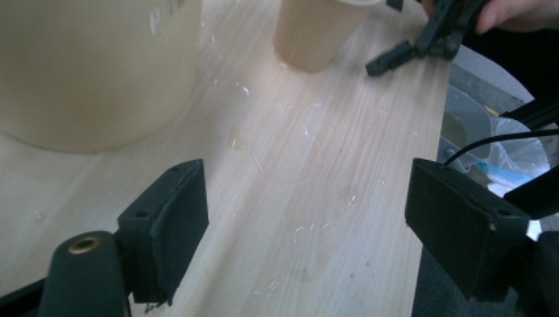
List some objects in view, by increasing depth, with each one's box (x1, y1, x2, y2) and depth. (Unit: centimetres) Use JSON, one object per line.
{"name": "beige cup", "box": [0, 0, 202, 152], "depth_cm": 11.5}
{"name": "beige cup", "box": [273, 0, 380, 73], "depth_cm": 20.8}
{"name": "clear plastic bag", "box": [485, 118, 550, 178], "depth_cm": 92.5}

